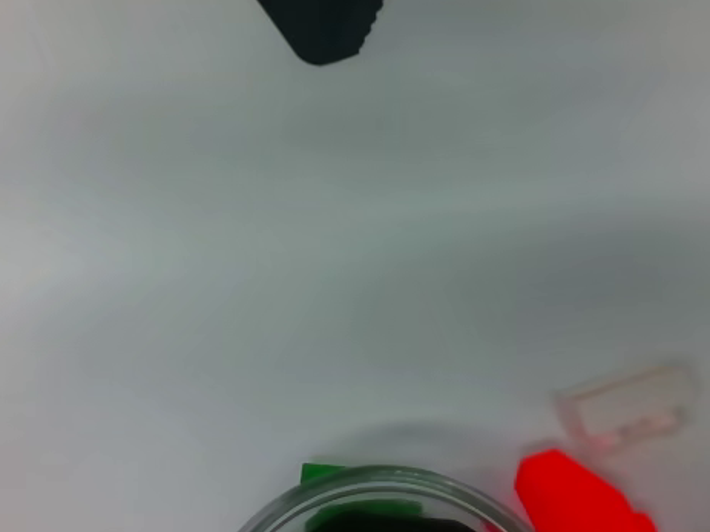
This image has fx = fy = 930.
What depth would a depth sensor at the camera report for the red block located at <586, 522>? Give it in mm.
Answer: roughly 223 millimeters
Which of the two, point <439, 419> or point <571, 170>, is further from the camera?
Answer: point <571, 170>
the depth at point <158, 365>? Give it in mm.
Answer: roughly 265 millimeters
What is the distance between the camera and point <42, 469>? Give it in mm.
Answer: roughly 248 millimeters
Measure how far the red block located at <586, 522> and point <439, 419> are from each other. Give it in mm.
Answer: roughly 47 millimeters
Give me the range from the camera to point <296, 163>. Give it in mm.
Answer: roughly 309 millimeters
